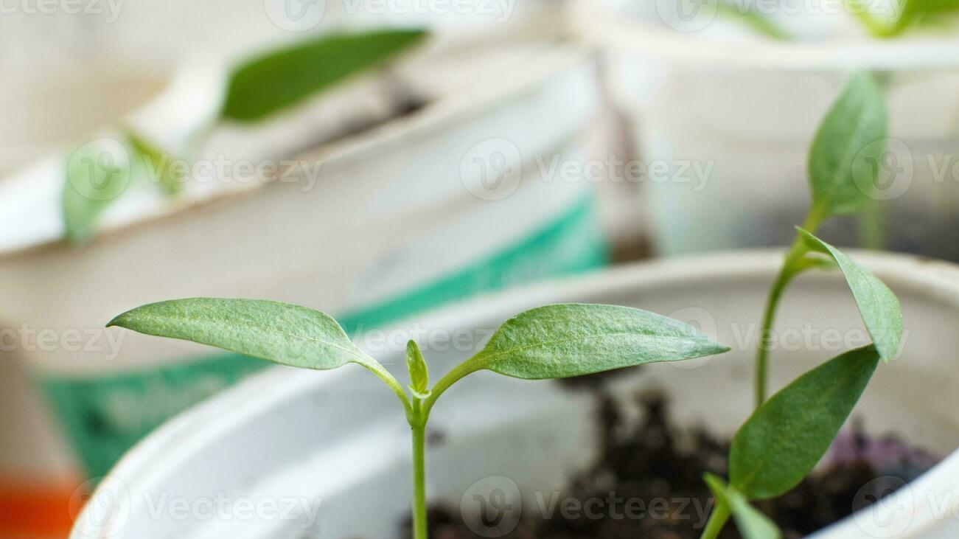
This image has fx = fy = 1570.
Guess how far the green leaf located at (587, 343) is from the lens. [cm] 13.9 cm
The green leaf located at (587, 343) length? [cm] 2.4 cm
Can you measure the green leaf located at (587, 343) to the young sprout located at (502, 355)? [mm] 9 mm
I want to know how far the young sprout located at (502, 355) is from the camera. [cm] 14.4 cm
